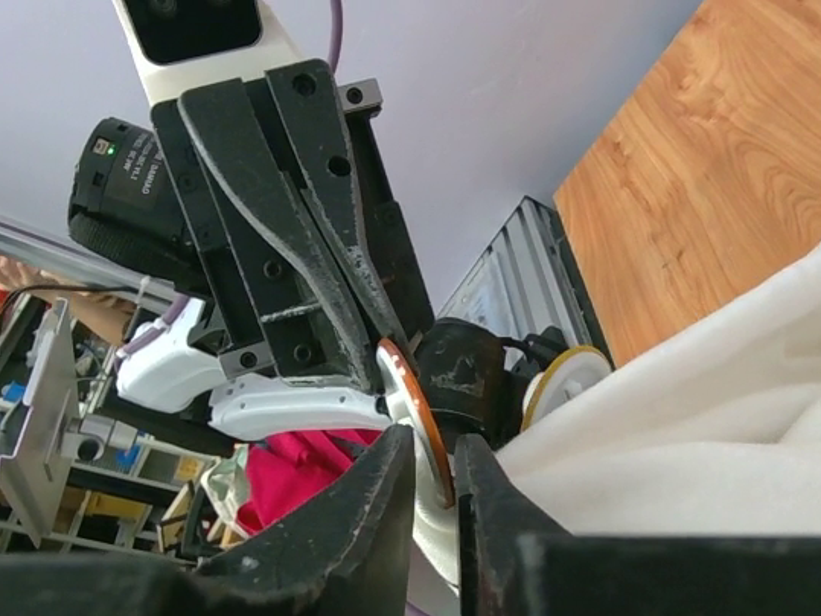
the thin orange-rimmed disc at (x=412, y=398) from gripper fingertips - 15 millimetres
